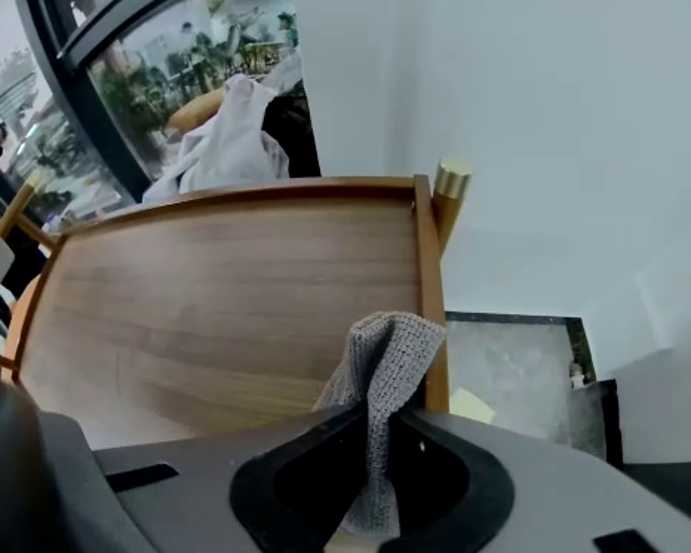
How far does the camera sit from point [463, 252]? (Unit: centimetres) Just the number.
47.5
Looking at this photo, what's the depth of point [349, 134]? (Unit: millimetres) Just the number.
296
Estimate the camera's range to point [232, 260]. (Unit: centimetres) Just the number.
17.3
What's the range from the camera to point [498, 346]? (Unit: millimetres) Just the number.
691
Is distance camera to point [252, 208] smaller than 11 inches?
Yes.
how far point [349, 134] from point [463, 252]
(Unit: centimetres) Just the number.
35.4
